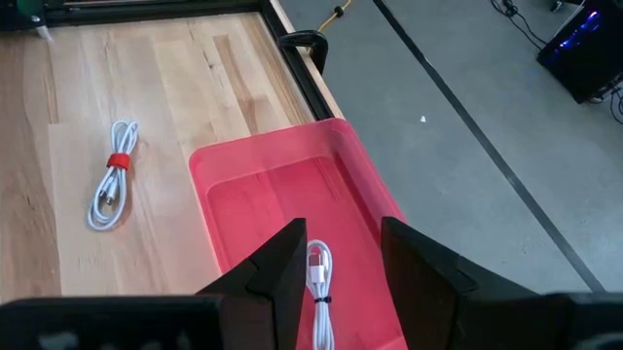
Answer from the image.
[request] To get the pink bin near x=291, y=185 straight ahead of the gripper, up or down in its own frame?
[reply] down
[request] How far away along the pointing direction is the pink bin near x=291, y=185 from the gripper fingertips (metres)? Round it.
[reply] 0.27 m
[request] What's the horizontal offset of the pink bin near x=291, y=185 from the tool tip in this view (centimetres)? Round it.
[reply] 4 cm to the left
